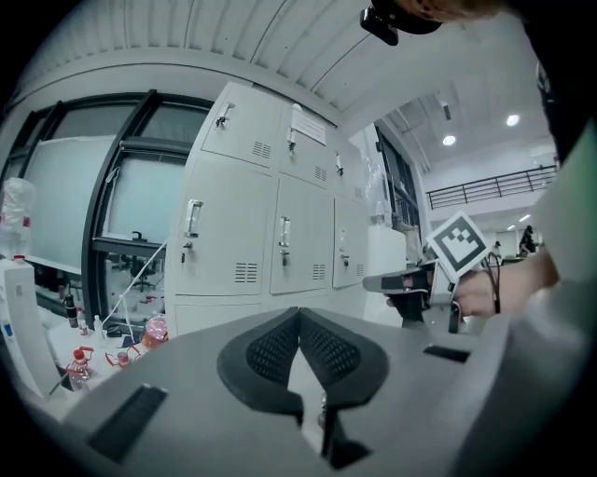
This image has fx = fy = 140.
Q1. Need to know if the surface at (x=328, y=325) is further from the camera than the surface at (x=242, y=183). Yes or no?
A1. No.

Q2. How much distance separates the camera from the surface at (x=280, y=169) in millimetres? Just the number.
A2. 518

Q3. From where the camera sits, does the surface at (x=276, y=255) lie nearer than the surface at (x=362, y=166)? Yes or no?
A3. Yes.

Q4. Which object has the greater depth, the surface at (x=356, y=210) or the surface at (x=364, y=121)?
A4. surface at (x=364, y=121)

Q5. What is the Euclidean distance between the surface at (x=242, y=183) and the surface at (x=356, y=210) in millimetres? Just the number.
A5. 608

